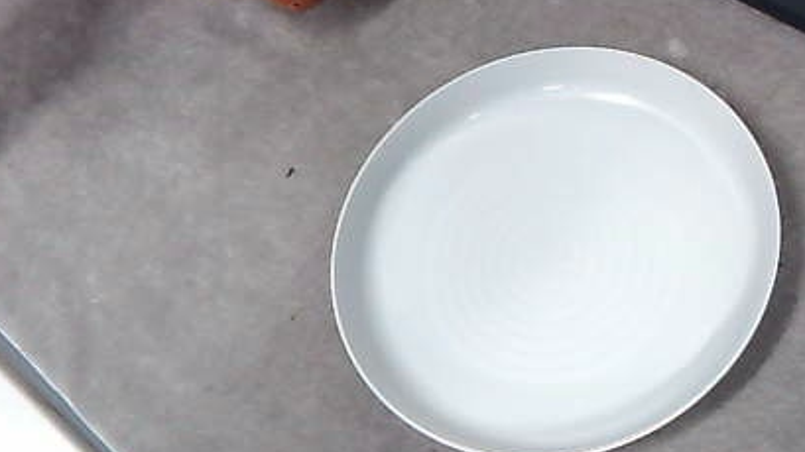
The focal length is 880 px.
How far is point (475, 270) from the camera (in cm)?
38.2
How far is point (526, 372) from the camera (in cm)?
36.1
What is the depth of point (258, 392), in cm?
39.6
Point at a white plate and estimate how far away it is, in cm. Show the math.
Pixel: (559, 232)
Endpoints: (333, 254), (778, 254)
Size in pixels = 778 - 333 = 445 px
True size ≈ 18.4 cm
Depth = focal length · true size / size in pixels = 880 · 18.4 / 445 = 36.4 cm
